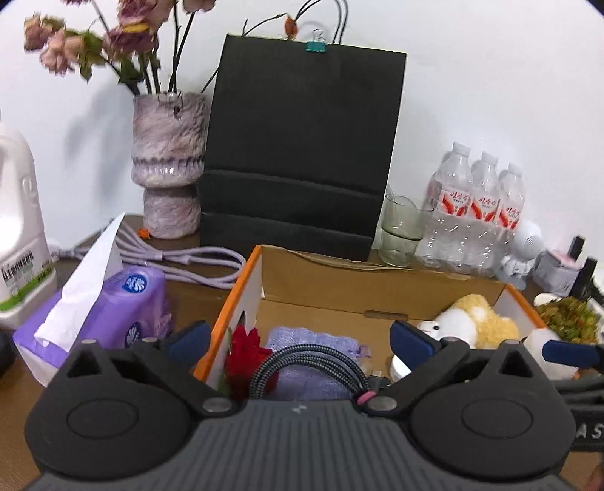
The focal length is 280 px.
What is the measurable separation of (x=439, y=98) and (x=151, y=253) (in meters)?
0.528

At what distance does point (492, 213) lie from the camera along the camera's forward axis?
414 mm

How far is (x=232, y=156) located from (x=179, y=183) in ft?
0.324

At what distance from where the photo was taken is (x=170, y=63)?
400 millimetres

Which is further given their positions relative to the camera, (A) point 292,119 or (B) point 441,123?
(B) point 441,123

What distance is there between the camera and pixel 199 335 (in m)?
0.122

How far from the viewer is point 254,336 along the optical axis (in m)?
0.209

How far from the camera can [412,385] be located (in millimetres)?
67

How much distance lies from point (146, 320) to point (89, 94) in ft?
1.945

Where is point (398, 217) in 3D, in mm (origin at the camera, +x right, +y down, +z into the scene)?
(165, -61, 456)

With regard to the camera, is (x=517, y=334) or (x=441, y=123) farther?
(x=441, y=123)

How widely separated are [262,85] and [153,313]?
0.999 feet

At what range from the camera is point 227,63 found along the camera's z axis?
0.308 meters

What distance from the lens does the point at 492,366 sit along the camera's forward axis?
68mm

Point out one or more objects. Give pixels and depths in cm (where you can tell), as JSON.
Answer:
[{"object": "plush toy", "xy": [472, 325], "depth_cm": 25.4}, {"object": "white jug", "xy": [19, 227]}, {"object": "purple cloth", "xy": [306, 338]}, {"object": "braided cable", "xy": [302, 363]}, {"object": "tissue pack", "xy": [113, 314], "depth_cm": 17.6}, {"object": "red flower", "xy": [245, 351], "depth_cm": 19.2}]

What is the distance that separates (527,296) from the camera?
42.4 centimetres

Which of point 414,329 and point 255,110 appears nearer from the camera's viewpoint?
point 414,329

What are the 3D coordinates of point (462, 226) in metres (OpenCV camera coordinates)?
(0.283, -0.048, 0.437)
